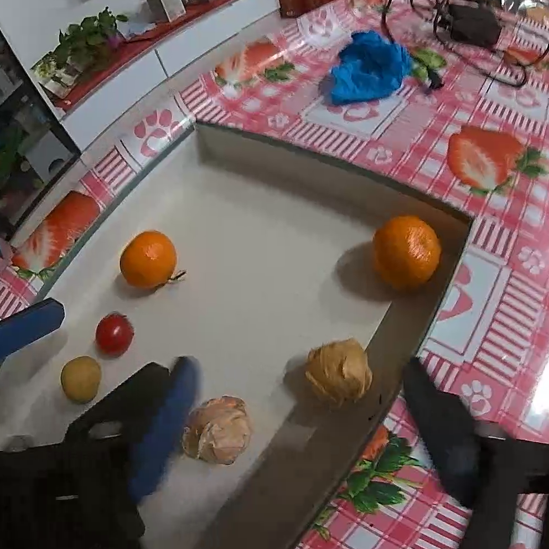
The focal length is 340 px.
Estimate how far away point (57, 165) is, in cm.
112.5
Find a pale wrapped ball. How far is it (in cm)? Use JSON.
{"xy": [218, 429], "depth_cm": 12.8}
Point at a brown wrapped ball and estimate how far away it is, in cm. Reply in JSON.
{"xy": [338, 372], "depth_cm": 13.9}
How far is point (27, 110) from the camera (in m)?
0.89
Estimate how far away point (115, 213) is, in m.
0.21
